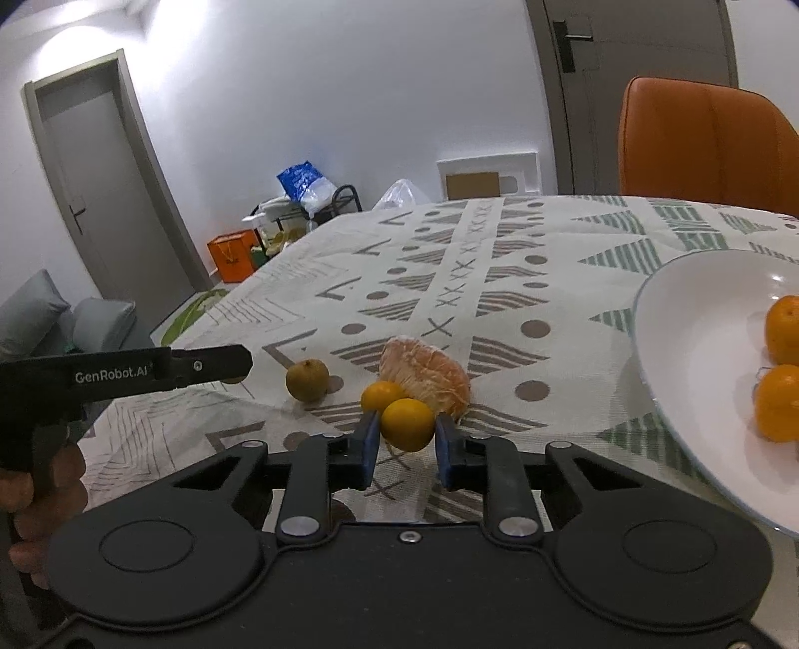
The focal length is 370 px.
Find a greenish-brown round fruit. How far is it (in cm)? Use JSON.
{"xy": [307, 380], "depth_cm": 22.1}
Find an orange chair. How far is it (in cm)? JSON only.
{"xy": [699, 145], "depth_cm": 45.5}
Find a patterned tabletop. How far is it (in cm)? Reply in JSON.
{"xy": [500, 260], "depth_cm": 30.8}
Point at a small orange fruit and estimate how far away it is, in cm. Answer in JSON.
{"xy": [407, 423], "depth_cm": 12.8}
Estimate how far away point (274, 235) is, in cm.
201.8
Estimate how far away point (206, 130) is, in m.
1.886
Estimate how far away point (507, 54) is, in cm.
118.2
